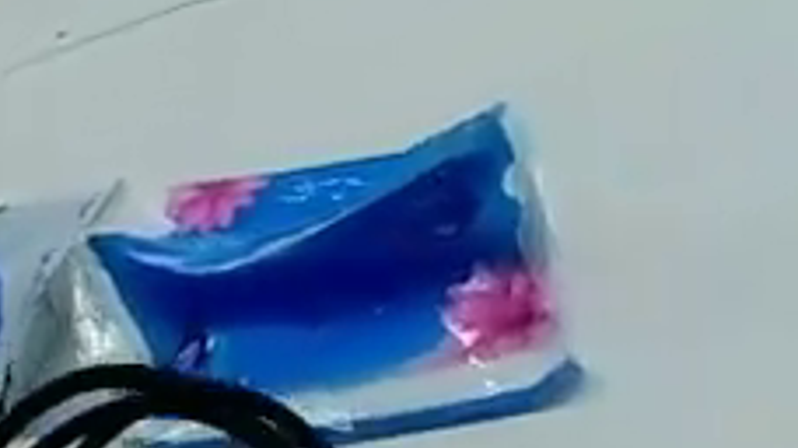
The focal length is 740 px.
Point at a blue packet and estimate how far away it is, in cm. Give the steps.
Location: (372, 292)
Edges: (121, 356), (549, 250)
Size in pixels = sqrt((549 - 121)**2 + (356 - 250)**2) = 441 px
Physical size ~ 12.6 cm
Distance = focal length * physical size / size in pixels = 740 * 12.6 / 441 = 21.1 cm
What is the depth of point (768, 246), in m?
0.186
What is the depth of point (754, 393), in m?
0.160
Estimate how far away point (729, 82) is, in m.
0.237
